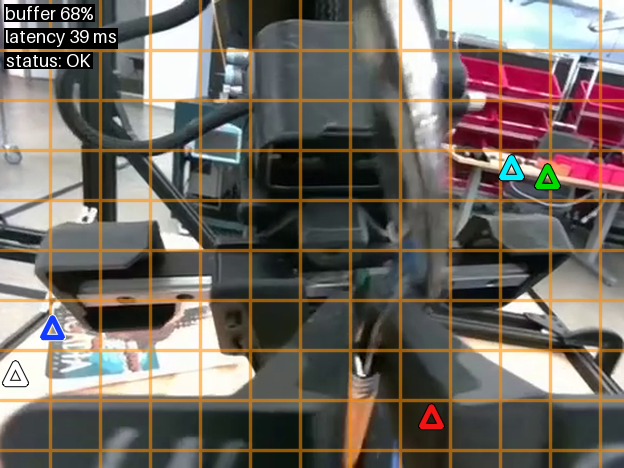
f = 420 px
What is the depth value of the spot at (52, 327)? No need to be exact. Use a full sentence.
By my estimate, the spot at (52, 327) is 19in from the camera.
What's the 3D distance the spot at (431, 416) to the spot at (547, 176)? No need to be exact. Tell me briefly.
The spot at (431, 416) and the spot at (547, 176) are 127in apart.
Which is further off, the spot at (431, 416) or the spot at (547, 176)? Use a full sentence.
Depth comparison of the spot at (431, 416) and the spot at (547, 176): the farther is the spot at (547, 176).
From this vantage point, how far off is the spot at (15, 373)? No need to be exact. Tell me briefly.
The scene depth at the spot at (15, 373) is 16in.
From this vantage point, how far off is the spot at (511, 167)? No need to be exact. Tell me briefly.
The depth of the spot at (511, 167) is 115in.
